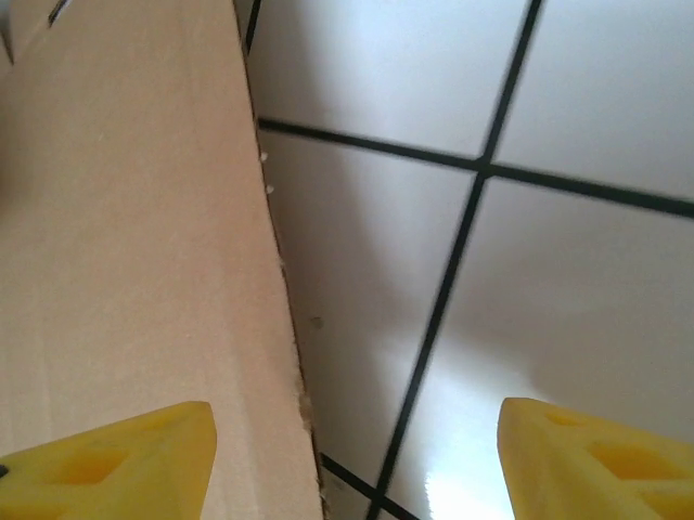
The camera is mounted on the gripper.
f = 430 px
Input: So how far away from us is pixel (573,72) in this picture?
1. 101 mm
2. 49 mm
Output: 1
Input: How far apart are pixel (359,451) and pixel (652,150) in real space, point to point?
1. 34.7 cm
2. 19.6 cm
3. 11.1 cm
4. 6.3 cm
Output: 3
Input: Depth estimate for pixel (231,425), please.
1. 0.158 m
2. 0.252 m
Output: 1
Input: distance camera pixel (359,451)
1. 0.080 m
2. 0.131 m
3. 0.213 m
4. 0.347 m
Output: 2
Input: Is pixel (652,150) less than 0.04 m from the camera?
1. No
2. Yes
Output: 1
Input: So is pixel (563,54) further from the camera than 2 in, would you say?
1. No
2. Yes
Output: 2
